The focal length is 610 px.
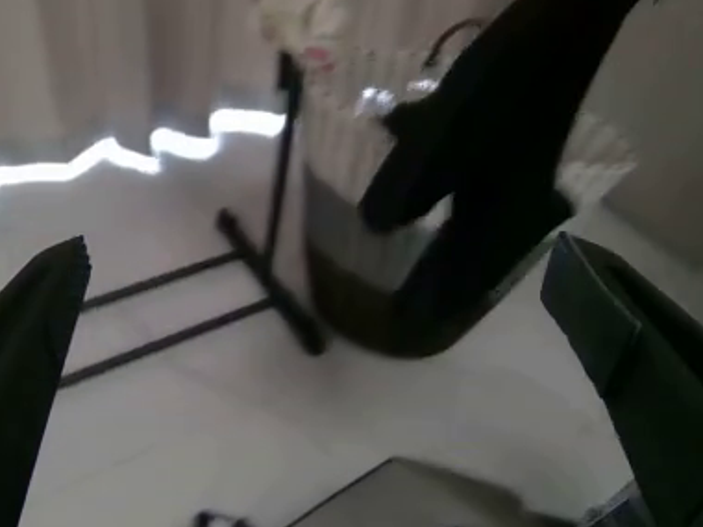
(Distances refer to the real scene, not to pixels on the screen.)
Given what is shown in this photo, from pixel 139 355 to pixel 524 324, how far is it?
76.0 cm

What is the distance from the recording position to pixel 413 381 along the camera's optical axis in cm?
111.5

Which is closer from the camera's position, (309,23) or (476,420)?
(309,23)

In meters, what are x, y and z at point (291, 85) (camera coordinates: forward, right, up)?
(0.906, -0.093, 0.266)

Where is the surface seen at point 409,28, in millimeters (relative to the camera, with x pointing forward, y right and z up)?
(1689, 151, 640)

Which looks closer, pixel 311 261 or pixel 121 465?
pixel 121 465

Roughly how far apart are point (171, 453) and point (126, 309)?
296mm

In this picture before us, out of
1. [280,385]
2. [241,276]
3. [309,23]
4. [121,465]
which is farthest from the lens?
[241,276]

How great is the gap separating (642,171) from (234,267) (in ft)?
3.439

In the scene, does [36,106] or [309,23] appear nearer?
[309,23]

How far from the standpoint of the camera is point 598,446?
1.115 meters

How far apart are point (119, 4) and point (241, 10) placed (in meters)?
0.296

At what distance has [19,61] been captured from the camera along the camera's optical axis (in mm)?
1099

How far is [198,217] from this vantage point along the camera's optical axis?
1.257 m

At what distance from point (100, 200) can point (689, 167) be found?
1342mm

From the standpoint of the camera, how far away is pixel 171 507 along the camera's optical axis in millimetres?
847

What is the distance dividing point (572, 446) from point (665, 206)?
2.481 feet

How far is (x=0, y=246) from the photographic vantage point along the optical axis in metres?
1.084

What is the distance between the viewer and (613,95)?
5.263 feet

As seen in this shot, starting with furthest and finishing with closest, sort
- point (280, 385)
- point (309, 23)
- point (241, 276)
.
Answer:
1. point (241, 276)
2. point (280, 385)
3. point (309, 23)

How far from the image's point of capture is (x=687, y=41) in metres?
1.471

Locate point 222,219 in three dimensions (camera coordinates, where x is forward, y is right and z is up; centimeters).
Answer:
(124.7, -27.3, 9.2)

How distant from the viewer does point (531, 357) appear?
122.2cm
